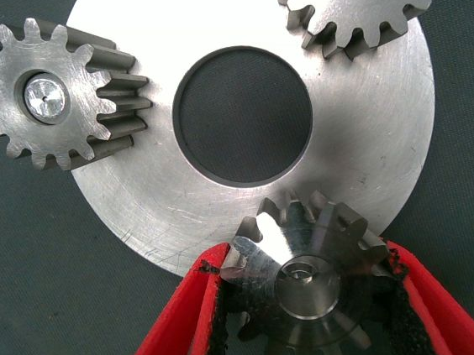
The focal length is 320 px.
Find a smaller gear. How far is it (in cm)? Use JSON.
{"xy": [70, 98], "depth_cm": 9.0}
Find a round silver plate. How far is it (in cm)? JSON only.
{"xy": [169, 16], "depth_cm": 11.0}
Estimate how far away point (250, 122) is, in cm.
12.4
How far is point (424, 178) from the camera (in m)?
0.13
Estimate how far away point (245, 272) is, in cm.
7.7
